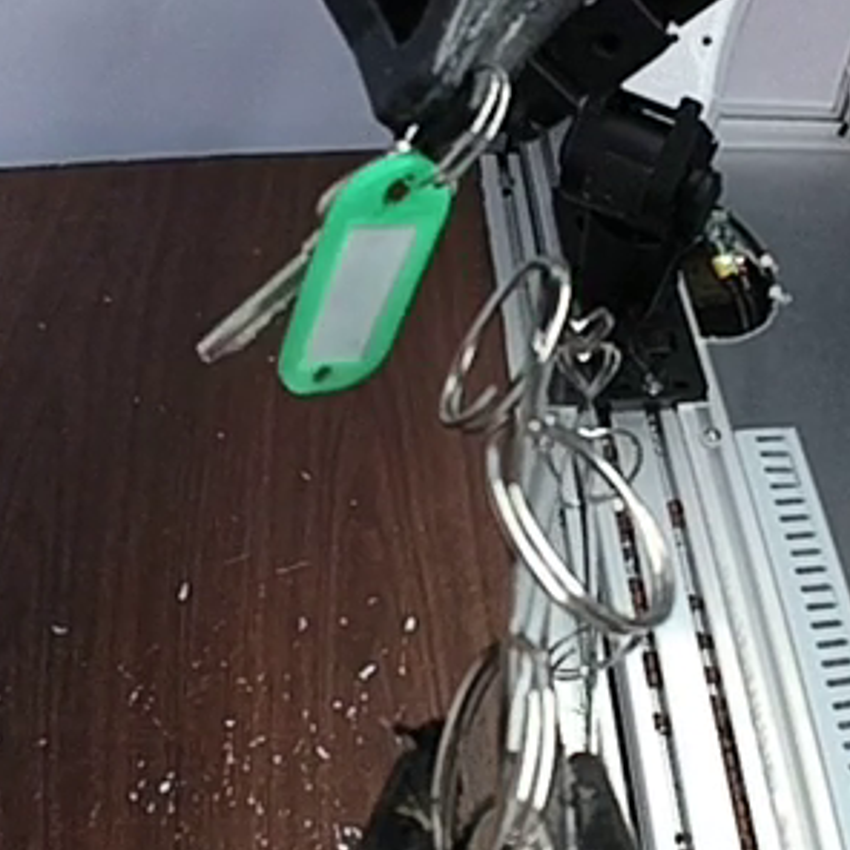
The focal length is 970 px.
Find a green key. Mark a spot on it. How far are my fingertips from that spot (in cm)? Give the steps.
Where the fingertips would meet: pixel (498, 791), depth ≈ 9.3 cm
Green key: pixel (383, 225), depth ≈ 14.8 cm
Forward = object depth - fingertip depth = 14.8 - 9.3 = 5.5 cm
Right of the fingertips ≈ -1.7 cm
Down from the fingertips ≈ -6.3 cm
Straight-line distance = √(forward² + right² + down²) = √(5.5² + (-1.7)² + (-6.3)²) = 8.5 cm
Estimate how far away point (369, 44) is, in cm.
17.3
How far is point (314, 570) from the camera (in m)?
0.474
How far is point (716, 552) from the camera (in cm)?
49.1
